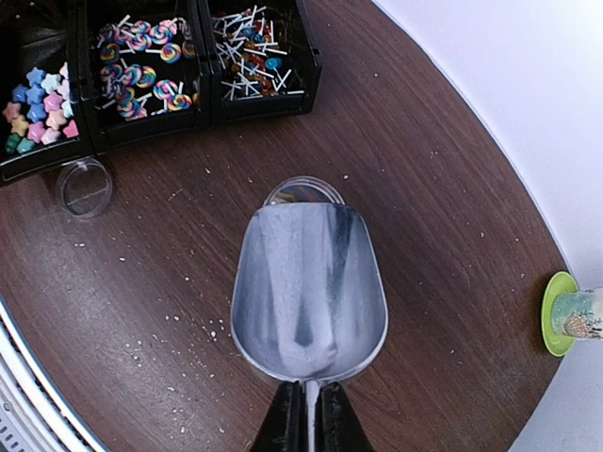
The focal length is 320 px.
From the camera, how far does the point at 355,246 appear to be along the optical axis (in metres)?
0.144

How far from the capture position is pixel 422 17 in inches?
17.54

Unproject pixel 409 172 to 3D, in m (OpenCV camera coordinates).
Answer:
(0.136, -0.067, 0.404)

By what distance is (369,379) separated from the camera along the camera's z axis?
0.332 meters

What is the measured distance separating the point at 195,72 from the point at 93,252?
210 millimetres

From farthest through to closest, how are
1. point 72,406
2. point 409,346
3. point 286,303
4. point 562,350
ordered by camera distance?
point 562,350, point 409,346, point 72,406, point 286,303

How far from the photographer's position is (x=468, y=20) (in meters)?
0.387

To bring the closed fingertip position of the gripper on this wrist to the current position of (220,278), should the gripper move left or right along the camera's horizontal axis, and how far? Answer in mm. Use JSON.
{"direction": "left", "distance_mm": 88}

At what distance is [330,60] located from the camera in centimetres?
41.2

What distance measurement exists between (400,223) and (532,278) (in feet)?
0.924

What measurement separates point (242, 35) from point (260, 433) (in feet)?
1.281

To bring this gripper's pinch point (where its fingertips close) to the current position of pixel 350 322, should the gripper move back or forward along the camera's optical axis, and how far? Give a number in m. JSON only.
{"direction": "forward", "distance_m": 0.026}

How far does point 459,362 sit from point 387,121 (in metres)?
0.341

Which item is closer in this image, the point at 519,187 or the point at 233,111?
the point at 233,111

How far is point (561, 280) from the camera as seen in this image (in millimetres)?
440

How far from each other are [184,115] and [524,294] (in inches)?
21.13

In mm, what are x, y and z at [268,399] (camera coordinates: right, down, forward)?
(-40, 184, 299)

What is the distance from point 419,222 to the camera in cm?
39.1

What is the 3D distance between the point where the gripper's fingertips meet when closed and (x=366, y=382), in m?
0.278

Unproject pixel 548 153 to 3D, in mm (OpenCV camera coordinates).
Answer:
(400, -117, 413)

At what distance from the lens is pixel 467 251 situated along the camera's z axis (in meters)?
0.405

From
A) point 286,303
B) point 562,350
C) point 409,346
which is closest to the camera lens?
point 286,303

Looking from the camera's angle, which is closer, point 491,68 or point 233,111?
point 233,111

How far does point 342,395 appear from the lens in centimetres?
8.0

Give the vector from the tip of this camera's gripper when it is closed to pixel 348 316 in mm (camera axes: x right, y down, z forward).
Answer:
(15, -18, 28)

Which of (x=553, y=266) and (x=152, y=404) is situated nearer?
(x=152, y=404)

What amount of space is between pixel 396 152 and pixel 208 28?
0.901 ft
